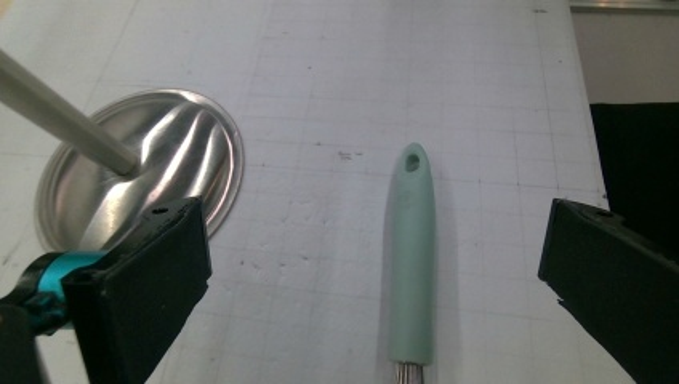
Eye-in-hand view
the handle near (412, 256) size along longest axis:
0.12 meters
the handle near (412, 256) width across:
0.02 meters
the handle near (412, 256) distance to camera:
0.18 meters
